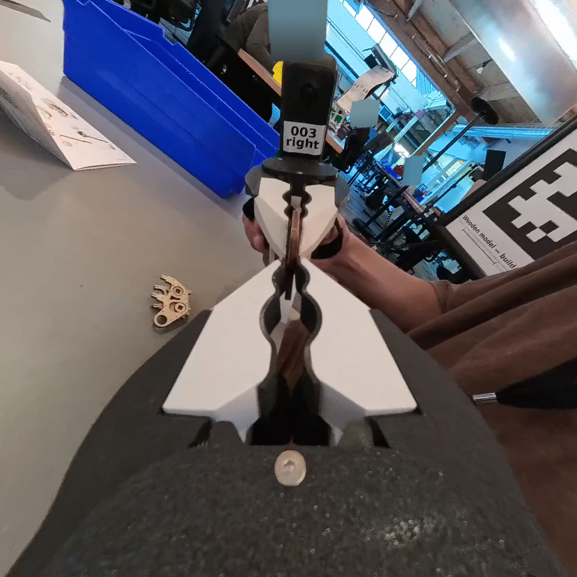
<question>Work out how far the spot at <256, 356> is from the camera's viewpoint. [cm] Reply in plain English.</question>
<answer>The spot at <256, 356> has a depth from the camera of 7.8 cm.</answer>
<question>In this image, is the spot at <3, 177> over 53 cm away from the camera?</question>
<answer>No.</answer>
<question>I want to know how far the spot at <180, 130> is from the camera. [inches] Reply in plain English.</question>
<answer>The spot at <180, 130> has a depth from the camera of 14.9 in.</answer>
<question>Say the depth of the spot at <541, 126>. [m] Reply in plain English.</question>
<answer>The estimated depth of the spot at <541, 126> from the camera is 3.709 m.</answer>
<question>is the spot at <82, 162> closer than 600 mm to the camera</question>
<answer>Yes.</answer>
